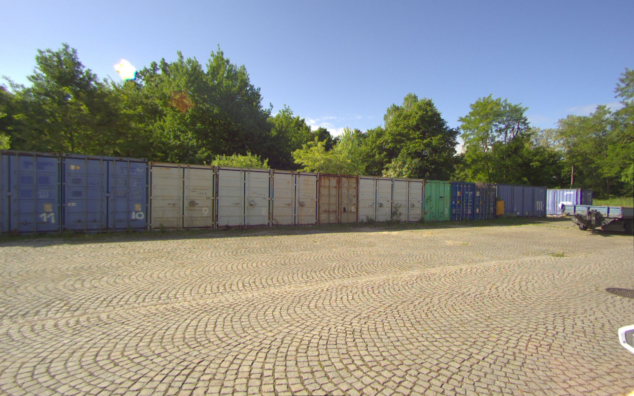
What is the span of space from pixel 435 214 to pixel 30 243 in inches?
746

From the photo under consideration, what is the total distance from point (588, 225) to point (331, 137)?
56546 millimetres

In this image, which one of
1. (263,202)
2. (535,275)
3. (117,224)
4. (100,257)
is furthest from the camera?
(263,202)

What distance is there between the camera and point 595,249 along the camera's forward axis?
1069cm

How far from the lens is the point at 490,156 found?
46.6 m

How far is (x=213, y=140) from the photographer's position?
30456 mm

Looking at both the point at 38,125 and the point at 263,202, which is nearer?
the point at 263,202

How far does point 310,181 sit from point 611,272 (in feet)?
37.0

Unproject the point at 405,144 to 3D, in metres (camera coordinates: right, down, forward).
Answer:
(10.92, -6.89, 41.33)

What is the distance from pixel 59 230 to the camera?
10.8 meters

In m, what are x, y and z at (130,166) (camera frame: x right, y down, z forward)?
(-6.89, -1.19, 11.85)

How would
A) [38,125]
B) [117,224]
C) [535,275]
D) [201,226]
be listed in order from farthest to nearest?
1. [38,125]
2. [201,226]
3. [117,224]
4. [535,275]

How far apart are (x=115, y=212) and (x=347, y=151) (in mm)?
16884

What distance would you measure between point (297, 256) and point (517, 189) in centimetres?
2414

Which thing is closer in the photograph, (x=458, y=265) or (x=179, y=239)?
(x=458, y=265)

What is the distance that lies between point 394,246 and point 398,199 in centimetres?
875

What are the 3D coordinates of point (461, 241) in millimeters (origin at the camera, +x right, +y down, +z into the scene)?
(5332, 1464, 12218)

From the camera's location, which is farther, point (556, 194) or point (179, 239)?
point (556, 194)

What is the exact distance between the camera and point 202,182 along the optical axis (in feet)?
43.1

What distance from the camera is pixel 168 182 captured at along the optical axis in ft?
41.1

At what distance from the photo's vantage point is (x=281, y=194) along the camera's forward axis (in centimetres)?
1495

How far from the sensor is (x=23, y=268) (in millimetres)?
6381

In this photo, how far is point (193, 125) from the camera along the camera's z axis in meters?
29.1
